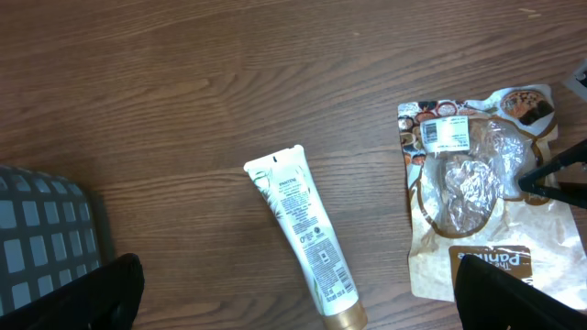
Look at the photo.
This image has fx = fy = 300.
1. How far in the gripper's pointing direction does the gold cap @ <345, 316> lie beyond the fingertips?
About 13.8 cm
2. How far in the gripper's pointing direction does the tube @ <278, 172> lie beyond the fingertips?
About 23.6 cm
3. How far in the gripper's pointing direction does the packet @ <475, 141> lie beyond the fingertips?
About 23.9 cm
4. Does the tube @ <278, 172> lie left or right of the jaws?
Left
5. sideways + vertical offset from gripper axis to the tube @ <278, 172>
2.0 cm left; 8.7 cm down
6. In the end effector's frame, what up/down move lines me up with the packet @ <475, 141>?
4.9 cm down
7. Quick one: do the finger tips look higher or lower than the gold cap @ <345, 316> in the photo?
Higher
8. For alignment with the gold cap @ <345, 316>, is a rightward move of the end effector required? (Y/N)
Y
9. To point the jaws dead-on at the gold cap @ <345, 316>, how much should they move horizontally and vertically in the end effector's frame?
5.2 cm right; 20.5 cm down
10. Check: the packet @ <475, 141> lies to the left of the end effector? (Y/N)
N
